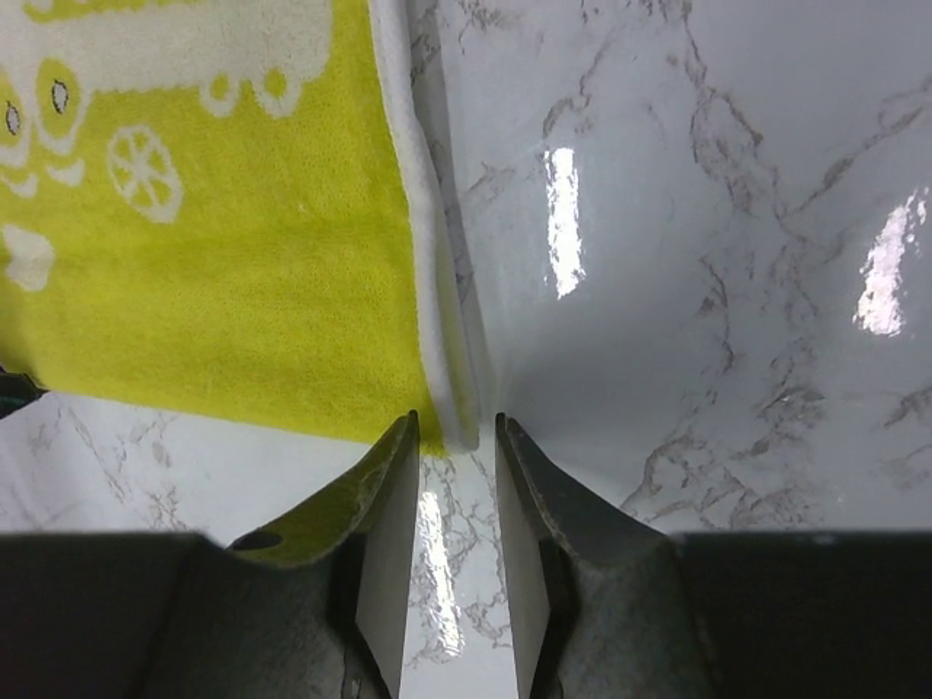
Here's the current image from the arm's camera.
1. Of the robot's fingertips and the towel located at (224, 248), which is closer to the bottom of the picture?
the robot's fingertips
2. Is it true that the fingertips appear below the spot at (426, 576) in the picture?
no
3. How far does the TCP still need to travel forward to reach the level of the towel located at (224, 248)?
about 0.056 metres
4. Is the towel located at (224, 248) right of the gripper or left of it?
left
